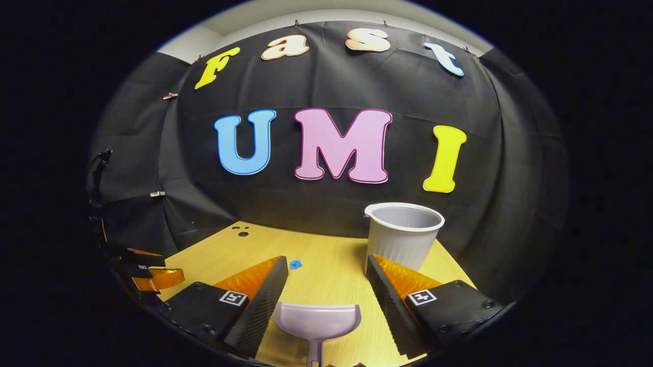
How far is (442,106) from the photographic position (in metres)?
0.471

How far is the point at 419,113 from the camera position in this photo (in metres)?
0.502

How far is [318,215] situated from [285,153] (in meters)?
0.326

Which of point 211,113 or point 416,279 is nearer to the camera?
point 416,279

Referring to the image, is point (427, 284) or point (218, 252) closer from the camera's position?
point (427, 284)

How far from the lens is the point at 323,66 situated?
507 millimetres

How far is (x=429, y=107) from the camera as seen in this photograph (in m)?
0.485

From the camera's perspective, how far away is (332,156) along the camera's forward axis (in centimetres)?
60.5

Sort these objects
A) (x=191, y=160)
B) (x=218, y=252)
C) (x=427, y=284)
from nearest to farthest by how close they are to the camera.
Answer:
(x=427, y=284) < (x=218, y=252) < (x=191, y=160)

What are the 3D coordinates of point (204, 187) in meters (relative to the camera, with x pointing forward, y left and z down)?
(0.710, 0.672, -0.001)

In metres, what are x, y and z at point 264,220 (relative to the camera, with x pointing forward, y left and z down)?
(0.750, 0.312, 0.185)

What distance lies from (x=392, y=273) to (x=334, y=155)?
1.781 feet

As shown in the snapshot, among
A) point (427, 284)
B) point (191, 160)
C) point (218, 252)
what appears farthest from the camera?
point (191, 160)

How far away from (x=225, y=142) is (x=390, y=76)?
78.9cm

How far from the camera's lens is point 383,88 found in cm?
50.2

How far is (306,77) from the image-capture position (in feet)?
1.737

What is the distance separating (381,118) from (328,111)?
0.664 feet

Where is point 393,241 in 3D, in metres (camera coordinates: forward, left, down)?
(0.343, -0.156, 0.144)

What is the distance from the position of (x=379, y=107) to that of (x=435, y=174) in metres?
0.366

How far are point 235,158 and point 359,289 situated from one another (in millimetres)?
750

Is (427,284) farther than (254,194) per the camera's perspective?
No

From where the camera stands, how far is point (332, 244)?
2.140 ft

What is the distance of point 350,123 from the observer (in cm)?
56.2
